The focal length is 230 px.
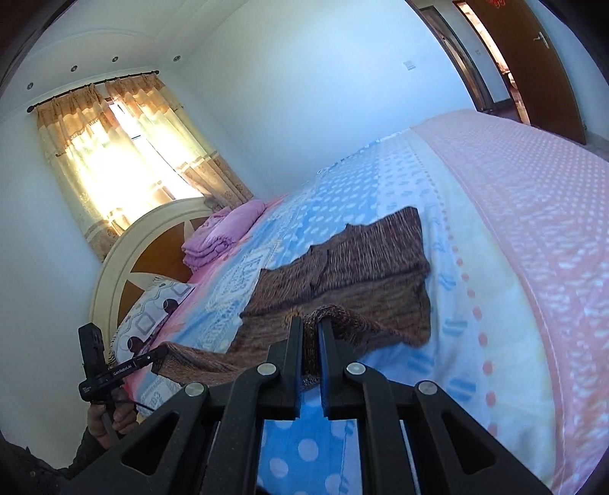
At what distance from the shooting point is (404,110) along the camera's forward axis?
173.6 cm

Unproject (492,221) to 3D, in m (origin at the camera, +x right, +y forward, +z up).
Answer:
(0.294, 0.280, 0.064)

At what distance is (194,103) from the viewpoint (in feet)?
6.599

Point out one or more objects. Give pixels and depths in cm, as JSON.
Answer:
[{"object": "sweater", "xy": [362, 259], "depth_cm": 42.4}]

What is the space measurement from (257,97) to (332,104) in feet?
2.686

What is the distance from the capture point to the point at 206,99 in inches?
82.01

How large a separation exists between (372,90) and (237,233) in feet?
5.952

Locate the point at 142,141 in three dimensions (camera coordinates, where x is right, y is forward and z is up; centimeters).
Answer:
(-131.5, 133.6, 96.2)

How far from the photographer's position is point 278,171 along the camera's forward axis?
250.0 cm

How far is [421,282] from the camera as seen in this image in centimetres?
29.2

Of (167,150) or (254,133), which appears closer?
(167,150)

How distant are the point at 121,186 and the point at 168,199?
1.312 feet

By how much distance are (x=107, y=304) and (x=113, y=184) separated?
2.686 feet

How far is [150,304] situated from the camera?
0.900 metres

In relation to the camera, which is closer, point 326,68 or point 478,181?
point 478,181

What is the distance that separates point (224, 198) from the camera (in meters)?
1.865

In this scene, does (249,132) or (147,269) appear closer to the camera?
(147,269)

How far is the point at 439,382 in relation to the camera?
0.183 metres
